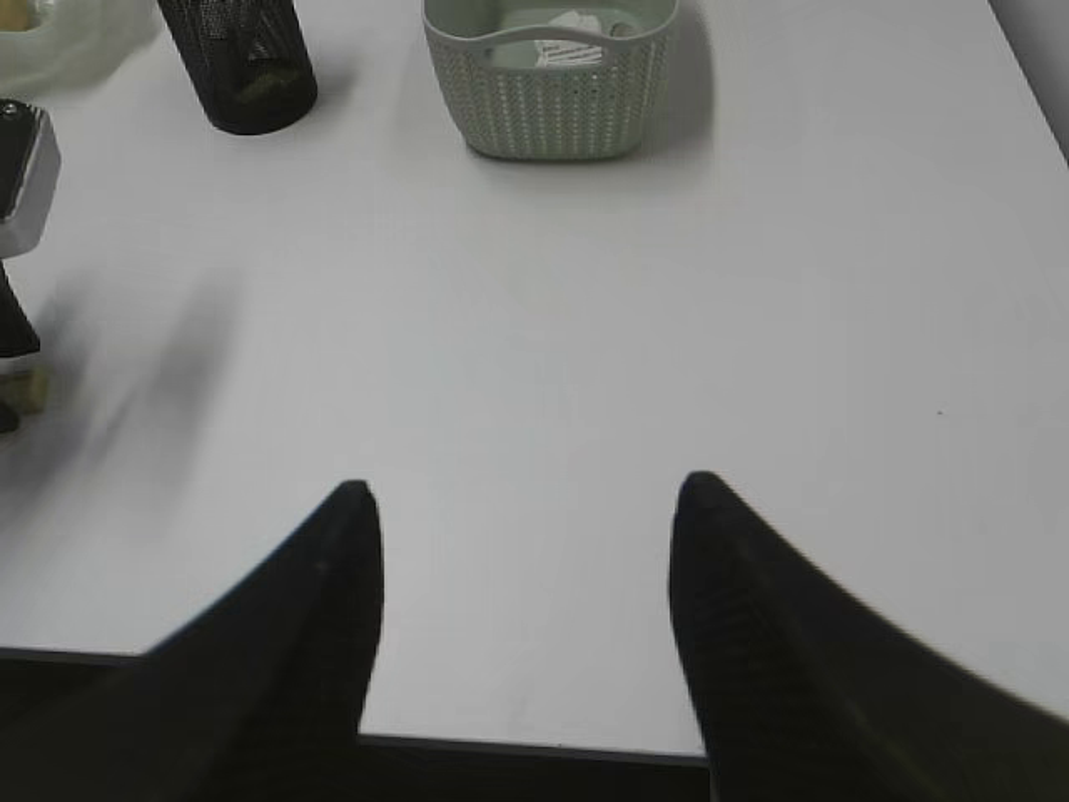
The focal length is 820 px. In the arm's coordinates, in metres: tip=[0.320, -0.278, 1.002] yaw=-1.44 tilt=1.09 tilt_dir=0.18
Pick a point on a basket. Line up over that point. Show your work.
Basket: pixel (513, 107)
Where the gripper would land: below the picture
Gap right in the picture ≈ -0.018 m
Gap up in the picture ≈ 0.363 m
Picture right, in the arm's axes = (cos(yaw), sin(yaw)) = (cos(-1.44), sin(-1.44)) = (0.130, -0.991)
Picture up, in the arm's axes = (-sin(yaw), cos(yaw)) = (0.991, 0.130)
Move = gap right × picture right + gap up × picture up = -0.018 × (0.130, -0.991) + 0.363 × (0.991, 0.130) = (0.357, 0.065) m
Goal = tip + move = (0.320, -0.278) + (0.357, 0.065) = (0.677, -0.213) m
Distance to move = √(0.357² + 0.065²) = 0.363 m
Lined up to begin with (within 0.02 m)? 0.363 ≥ 0.02, so no
